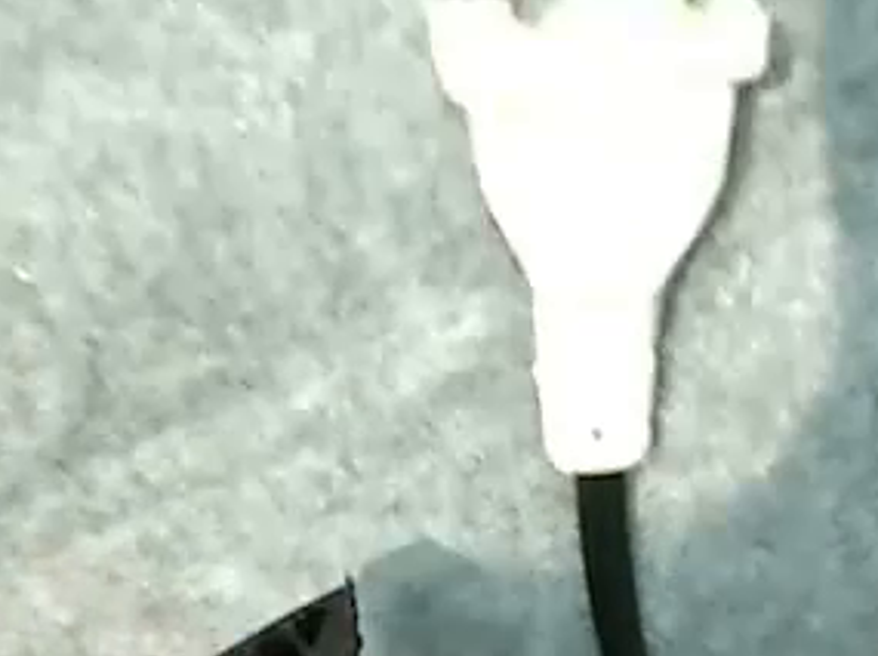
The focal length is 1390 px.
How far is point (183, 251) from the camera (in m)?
0.11
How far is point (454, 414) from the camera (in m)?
0.12
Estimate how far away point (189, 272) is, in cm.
11.5
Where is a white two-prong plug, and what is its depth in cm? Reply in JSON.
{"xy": [599, 93], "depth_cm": 10.9}
